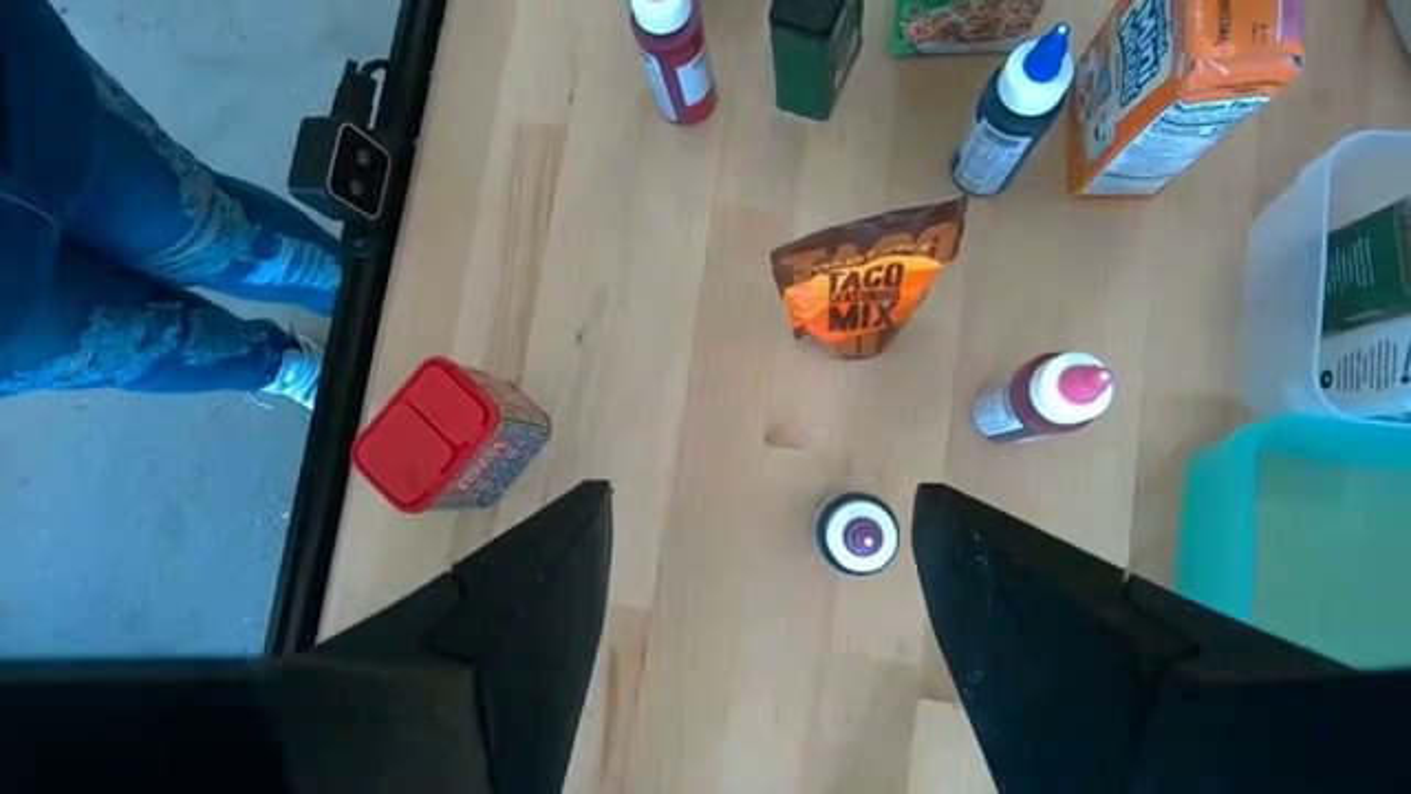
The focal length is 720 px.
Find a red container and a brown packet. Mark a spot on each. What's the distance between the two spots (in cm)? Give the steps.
Red container: at (453, 437), depth ≈ 32.3 cm
Brown packet: at (854, 272), depth ≈ 30.9 cm
Offset across the image ≈ 19.2 cm
Depth offset = 32.3 - 30.9 = 1.4 cm
Total distance = sqrt(offset across the image^2 + depth offset^2) = sqrt(19.2^2 + 1.4^2) = 19.3 cm
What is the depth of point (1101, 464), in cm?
36.2
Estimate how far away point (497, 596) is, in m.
0.07
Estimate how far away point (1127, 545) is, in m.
0.35
